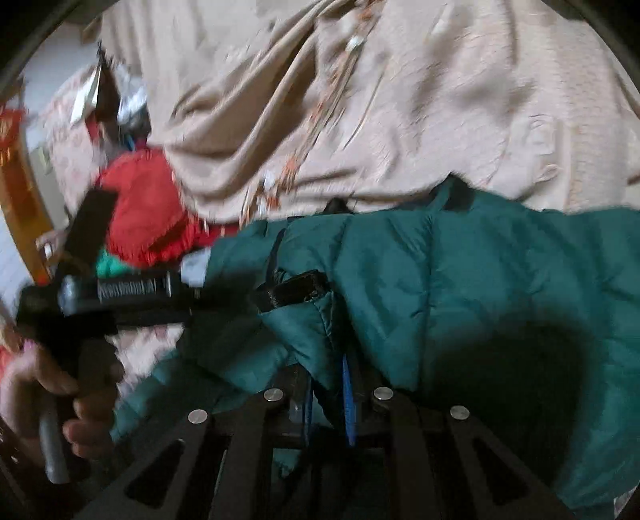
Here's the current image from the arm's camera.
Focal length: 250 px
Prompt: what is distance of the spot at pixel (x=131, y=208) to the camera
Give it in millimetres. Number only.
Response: 447

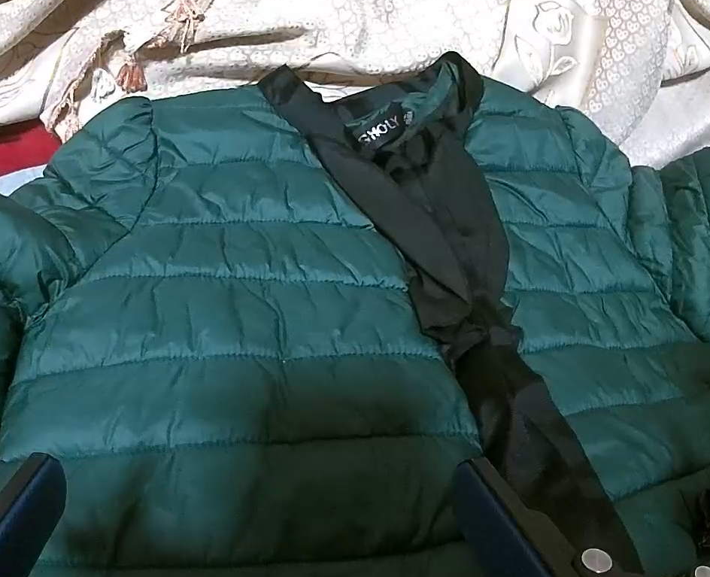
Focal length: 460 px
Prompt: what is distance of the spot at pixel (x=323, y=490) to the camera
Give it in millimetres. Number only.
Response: 156

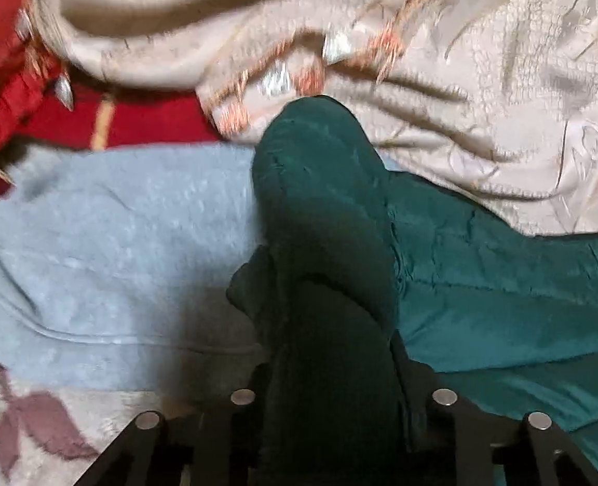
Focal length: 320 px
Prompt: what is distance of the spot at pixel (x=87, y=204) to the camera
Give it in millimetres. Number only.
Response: 166

